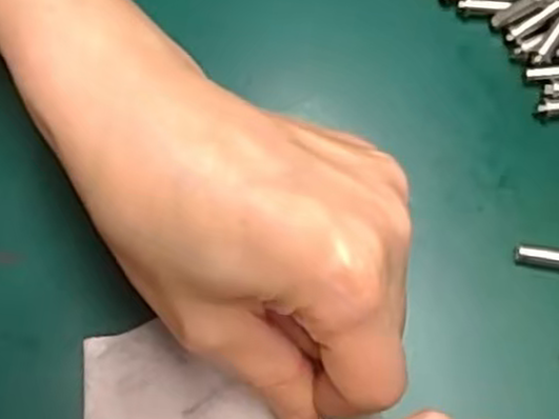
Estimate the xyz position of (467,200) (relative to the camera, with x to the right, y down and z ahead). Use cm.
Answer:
(6.3, -0.3, 26.0)

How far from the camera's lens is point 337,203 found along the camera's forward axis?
0.593ft

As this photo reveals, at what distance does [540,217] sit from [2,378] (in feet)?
0.581

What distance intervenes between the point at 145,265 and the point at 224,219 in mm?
25

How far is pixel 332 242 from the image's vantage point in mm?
171

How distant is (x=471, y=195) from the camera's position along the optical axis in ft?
0.856

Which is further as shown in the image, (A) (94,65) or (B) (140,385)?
(B) (140,385)

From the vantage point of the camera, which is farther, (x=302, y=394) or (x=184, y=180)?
(x=302, y=394)

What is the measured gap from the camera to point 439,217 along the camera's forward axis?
0.850 feet

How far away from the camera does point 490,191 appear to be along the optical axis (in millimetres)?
261

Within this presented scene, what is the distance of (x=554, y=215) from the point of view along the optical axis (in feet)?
0.835

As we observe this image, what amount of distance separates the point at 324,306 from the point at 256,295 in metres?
0.018

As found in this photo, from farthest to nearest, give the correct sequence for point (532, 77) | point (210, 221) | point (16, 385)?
point (532, 77) > point (16, 385) > point (210, 221)

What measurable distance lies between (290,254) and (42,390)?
0.106m

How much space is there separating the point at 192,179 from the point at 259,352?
5.3cm

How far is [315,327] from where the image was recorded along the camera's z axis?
0.179 metres

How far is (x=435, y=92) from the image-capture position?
0.924 feet

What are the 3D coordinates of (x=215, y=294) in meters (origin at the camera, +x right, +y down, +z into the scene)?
(-0.015, 0.020, 0.186)

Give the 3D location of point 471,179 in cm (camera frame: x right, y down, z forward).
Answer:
(6.5, -1.0, 26.4)

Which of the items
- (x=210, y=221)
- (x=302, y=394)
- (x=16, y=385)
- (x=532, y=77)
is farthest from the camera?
(x=532, y=77)

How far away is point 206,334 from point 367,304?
0.147ft

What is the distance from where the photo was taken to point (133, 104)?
0.621ft
